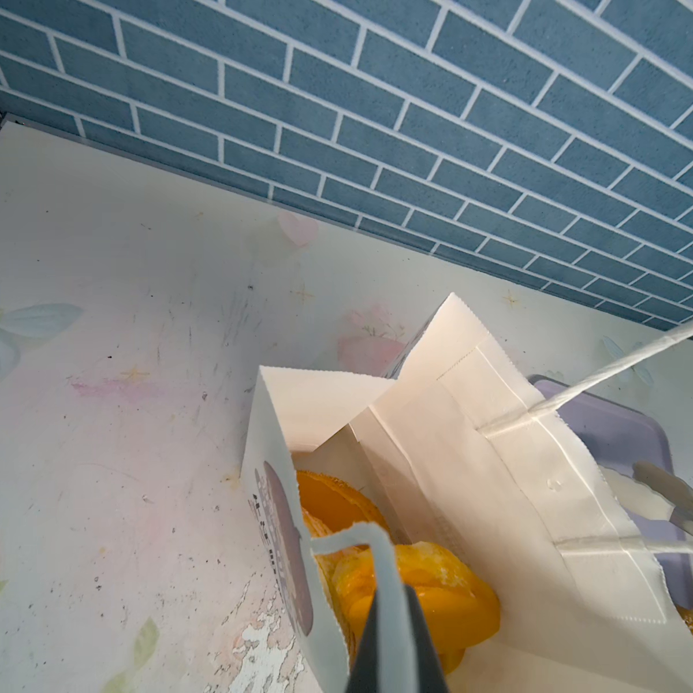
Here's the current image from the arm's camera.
> How far off is the paper bag at [439, 400] from the hand's fingertips in mm? A rough figure will do.
146
